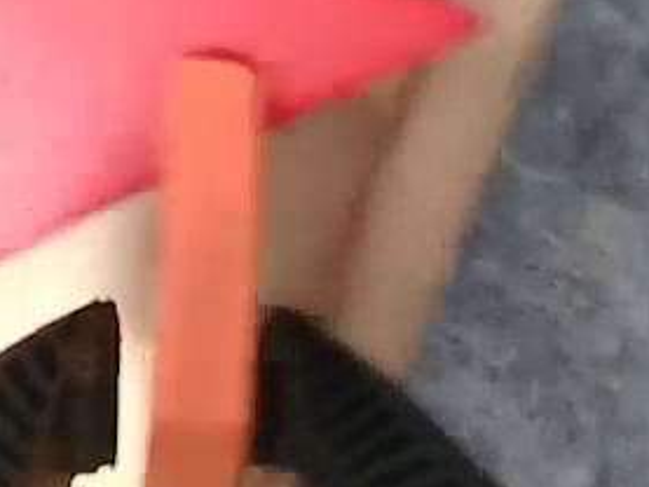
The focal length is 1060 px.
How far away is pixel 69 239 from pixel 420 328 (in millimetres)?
42

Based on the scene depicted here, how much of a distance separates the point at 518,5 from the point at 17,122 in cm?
5.4

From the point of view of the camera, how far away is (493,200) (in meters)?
0.128

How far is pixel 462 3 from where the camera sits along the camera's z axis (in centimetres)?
11.0

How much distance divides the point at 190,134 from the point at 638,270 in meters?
0.059

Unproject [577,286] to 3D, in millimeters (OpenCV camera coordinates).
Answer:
(29, 5, 132)

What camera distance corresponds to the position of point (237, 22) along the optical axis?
0.106 metres

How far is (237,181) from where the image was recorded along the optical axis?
9.9 cm

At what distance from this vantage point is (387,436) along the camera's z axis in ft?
0.347

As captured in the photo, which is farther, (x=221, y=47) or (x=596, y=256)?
(x=596, y=256)

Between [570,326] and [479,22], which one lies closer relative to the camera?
[479,22]

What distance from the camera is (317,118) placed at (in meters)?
0.121

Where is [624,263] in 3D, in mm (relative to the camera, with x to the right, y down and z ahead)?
(34, 2, 131)

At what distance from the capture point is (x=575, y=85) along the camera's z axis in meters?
0.124

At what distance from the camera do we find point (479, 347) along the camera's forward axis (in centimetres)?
13.4

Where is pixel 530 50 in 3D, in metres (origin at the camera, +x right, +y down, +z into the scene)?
(0.021, -0.020, 0.114)

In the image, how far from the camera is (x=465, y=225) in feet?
0.421

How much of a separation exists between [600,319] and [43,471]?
0.226ft

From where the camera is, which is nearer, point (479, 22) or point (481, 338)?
point (479, 22)

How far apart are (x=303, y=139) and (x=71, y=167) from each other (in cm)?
2.7

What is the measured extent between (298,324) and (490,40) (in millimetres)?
38
